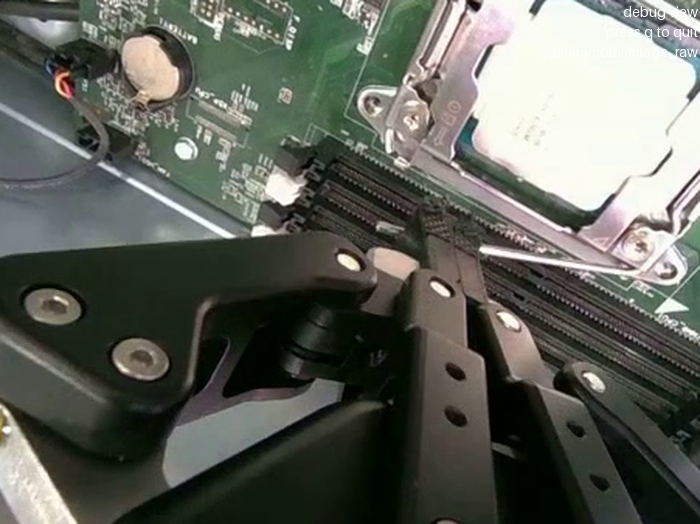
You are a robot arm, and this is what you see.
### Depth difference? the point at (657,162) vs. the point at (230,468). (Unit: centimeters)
8

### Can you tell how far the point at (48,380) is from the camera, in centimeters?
7

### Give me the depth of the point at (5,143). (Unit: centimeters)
21

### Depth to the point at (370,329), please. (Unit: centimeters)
12

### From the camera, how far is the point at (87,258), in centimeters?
8

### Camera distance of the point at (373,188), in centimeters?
19

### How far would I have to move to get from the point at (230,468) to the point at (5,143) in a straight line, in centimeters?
18

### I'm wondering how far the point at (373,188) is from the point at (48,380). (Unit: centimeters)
13

